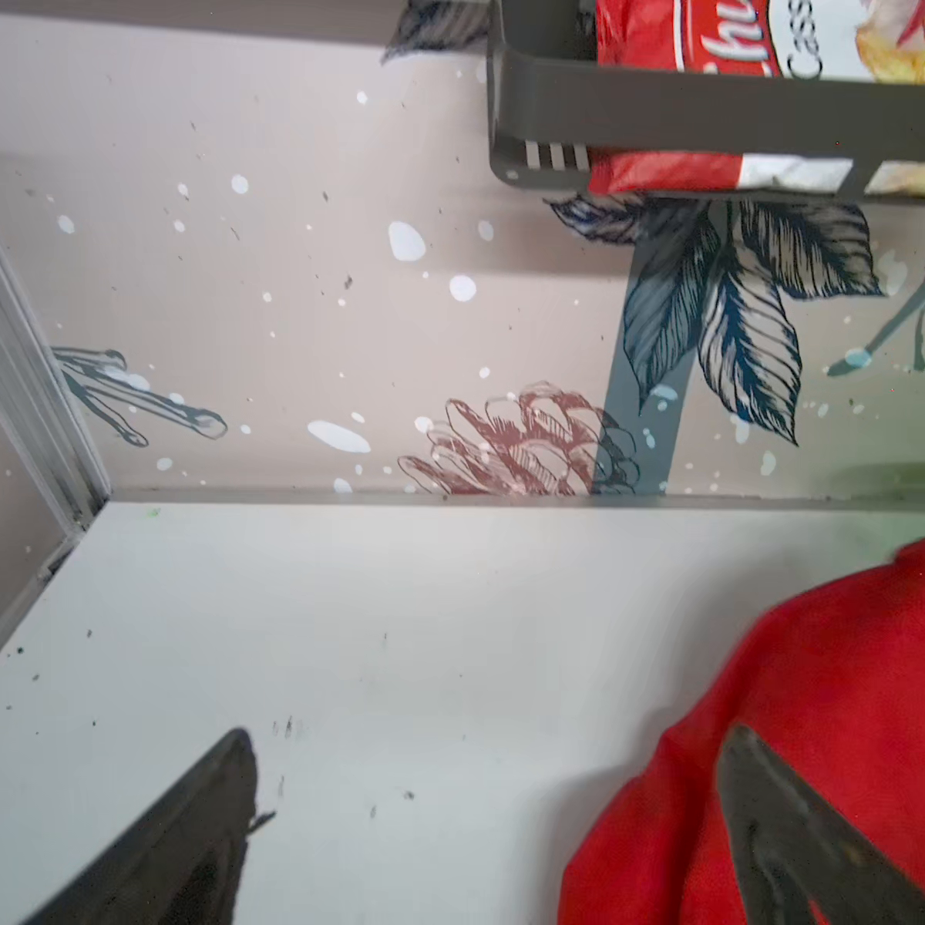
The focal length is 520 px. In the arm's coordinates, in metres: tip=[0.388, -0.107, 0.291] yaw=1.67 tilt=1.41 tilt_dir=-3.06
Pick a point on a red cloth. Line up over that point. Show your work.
Red cloth: pixel (875, 676)
Where the gripper would land: below the image
Offset right in the image ≈ 0.224 m
Offset up in the image ≈ 0.112 m
Image right, in the arm's axes = (cos(yaw), sin(yaw)) = (cos(1.67), sin(1.67)) = (-0.099, 0.995)
Image up, in the arm's axes = (-sin(yaw), cos(yaw)) = (-0.995, -0.099)
Move = offset right × image right + offset up × image up = 0.224 × (-0.099, 0.995) + 0.112 × (-0.995, -0.099) = (-0.134, 0.212) m
New position = tip + move = (0.388, -0.107) + (-0.134, 0.212) = (0.254, 0.105) m
Length of the move = √((-0.134)² + 0.212²) = 0.251 m
Lined up before the move (within 0.02 m)? 0.251 ≥ 0.02, so no
